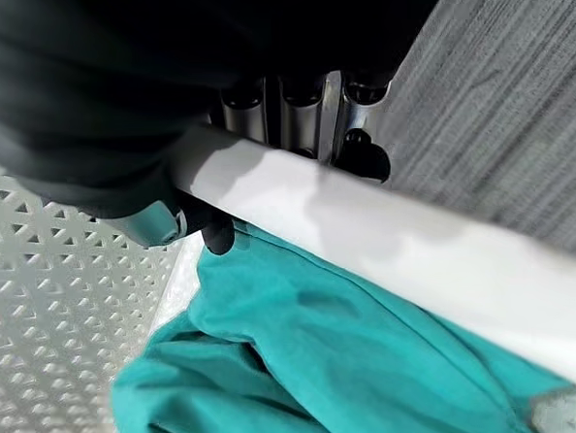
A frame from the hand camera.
Between the spot at (x=457, y=299) and the spot at (x=495, y=17), how much farther out is the latter?
60.7 cm more distance.
Between the spot at (x=400, y=268) and the spot at (x=44, y=226), how much farther out is the latter?
8.3 cm more distance.
Tell me if the spot at (x=232, y=187) is nearer to the camera than 20 cm. Write 1 for yes and 0 for no.
1
How far does the spot at (x=169, y=129) lie from the point of view of this shot?
It's 6.8 cm away.
